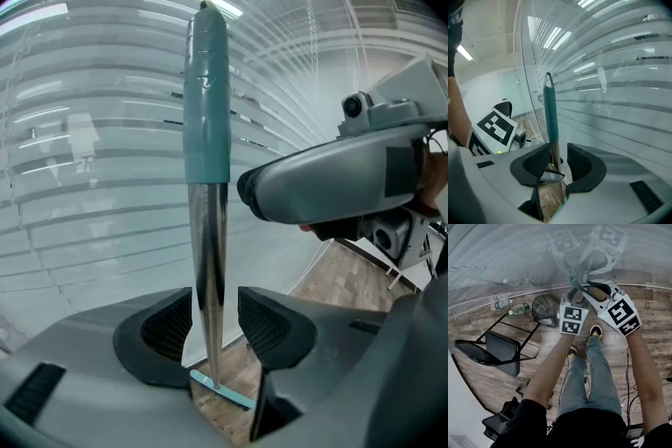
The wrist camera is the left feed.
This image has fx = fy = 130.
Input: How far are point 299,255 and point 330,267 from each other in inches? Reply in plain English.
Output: The straight-line distance between point 299,255 and point 330,267 is 38.6 inches.
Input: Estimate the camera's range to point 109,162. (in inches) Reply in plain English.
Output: Point 109,162 lies at roughly 2.9 inches from the camera.
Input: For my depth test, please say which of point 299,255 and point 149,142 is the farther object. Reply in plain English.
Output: Between point 299,255 and point 149,142, the more distant from the lens is point 299,255.
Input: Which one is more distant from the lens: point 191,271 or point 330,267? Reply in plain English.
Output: Of point 191,271 and point 330,267, the more remote from the camera is point 330,267.
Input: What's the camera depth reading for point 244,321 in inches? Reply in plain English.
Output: From the viewpoint of this photo, point 244,321 is 3.9 inches away.
